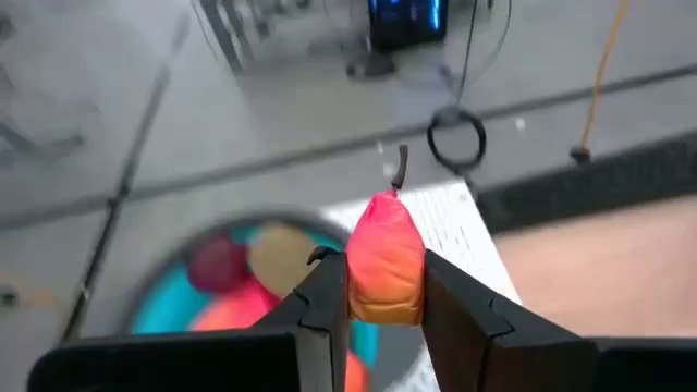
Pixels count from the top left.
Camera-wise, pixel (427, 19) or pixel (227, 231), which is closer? Pixel (227, 231) is the nearer one.
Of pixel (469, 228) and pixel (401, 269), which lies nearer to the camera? It looks like pixel (401, 269) is nearer.
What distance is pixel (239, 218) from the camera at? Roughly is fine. I'd estimate 30 cm.
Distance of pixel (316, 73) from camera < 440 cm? Yes.
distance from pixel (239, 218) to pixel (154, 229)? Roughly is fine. approx 168 cm
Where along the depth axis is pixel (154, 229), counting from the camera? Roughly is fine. Around 173 cm.
